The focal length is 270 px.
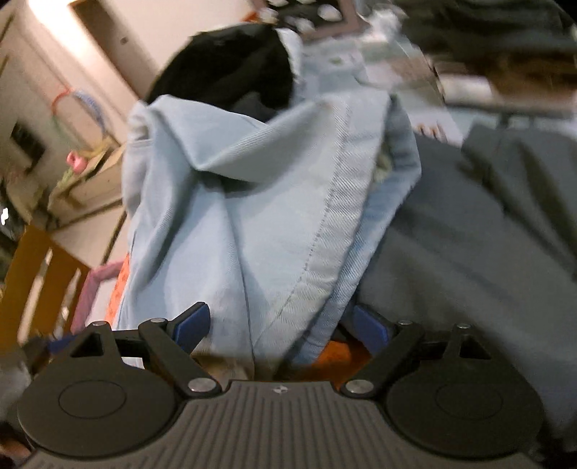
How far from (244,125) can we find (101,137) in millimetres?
3123

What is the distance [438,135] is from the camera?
10.69 inches

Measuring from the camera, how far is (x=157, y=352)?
0.068 metres

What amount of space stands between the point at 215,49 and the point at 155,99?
0.112m

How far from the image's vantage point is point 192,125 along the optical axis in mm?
213

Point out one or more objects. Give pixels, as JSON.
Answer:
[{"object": "dark grey garment", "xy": [468, 235]}]

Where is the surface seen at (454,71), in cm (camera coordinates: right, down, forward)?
(23.0, -23.3, 24.9)

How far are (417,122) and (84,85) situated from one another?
2957mm

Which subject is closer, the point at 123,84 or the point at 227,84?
the point at 227,84

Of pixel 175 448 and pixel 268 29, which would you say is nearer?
pixel 175 448

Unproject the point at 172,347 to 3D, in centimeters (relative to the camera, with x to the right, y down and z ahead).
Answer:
(-3.3, 3.1, 7.3)

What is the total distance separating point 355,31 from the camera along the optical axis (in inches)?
22.20

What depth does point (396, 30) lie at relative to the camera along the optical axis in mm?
424

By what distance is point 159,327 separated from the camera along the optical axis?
0.291 ft

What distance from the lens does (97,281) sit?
639 mm

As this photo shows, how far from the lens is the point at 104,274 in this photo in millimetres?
630

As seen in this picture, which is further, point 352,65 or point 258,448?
point 352,65

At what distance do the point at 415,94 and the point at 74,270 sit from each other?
94.7cm
